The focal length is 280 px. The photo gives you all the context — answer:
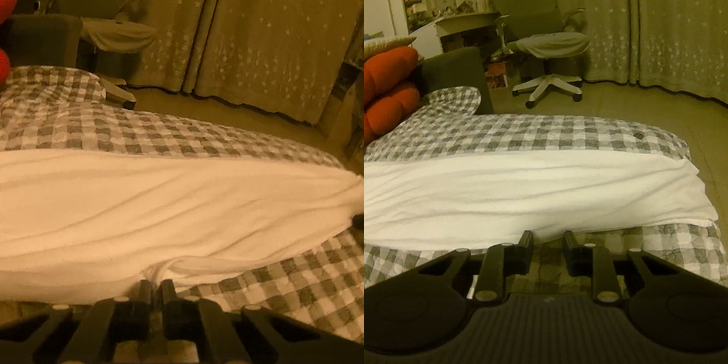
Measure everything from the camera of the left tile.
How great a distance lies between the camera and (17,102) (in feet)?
1.195

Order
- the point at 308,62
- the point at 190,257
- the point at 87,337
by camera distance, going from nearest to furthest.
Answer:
the point at 87,337
the point at 190,257
the point at 308,62

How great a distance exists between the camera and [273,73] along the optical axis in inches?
71.19

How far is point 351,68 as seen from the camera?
183.7 cm

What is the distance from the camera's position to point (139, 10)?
147.4 cm

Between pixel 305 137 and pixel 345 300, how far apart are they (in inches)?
73.82

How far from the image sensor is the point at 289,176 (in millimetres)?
334

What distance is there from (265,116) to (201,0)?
93.0cm

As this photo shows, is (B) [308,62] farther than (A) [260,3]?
Yes

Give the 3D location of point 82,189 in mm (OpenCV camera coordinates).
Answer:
(-78, 5, 214)

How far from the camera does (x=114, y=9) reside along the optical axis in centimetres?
137.4

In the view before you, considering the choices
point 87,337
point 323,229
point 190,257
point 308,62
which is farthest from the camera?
point 308,62

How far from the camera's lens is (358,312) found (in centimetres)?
19.6

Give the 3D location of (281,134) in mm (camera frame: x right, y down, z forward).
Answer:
(650, -320, 1751)

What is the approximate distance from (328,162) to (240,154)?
0.661 ft

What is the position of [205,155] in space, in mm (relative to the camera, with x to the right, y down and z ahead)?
(28, -31, 337)

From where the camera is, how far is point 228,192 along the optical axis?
0.276 metres

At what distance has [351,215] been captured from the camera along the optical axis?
1.023 feet

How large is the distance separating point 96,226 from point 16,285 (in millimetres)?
71

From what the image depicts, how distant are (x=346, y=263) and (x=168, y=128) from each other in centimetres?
27.6

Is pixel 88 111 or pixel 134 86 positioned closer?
pixel 88 111

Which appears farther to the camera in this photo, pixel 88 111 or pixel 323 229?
pixel 88 111

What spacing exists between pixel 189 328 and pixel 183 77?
182.6cm
